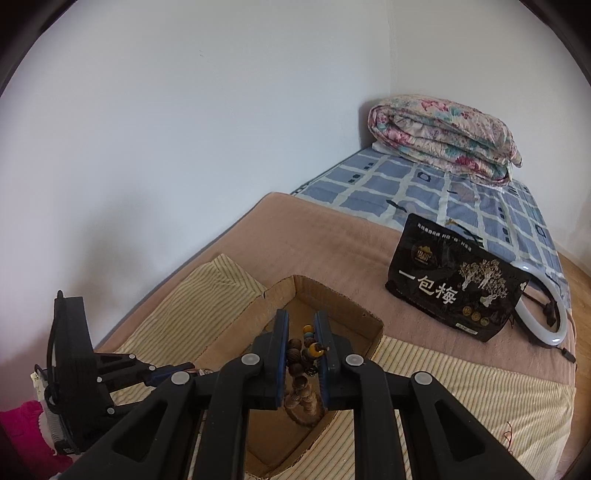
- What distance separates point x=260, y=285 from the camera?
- Point x=260, y=285 sits 41.2cm from the camera.
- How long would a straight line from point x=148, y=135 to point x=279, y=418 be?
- The estimated distance from point x=279, y=418 to point x=148, y=135 is 49.8cm.
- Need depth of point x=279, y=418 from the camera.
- The camera is separated from point x=279, y=418 by 24.5cm.
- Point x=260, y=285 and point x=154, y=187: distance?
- The straight-line distance between point x=260, y=285 and point x=154, y=187 is 28.3cm.
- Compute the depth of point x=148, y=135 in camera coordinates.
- From where the picture was taken, point x=148, y=135 is about 29.9cm away.
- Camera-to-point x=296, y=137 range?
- From the lens, point x=296, y=137 is about 62.7cm away.
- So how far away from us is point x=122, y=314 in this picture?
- Seen from the camera, point x=122, y=314 lies at a depth of 38.0cm.
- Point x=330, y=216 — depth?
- Looking through the camera, point x=330, y=216 is about 55.8cm away.
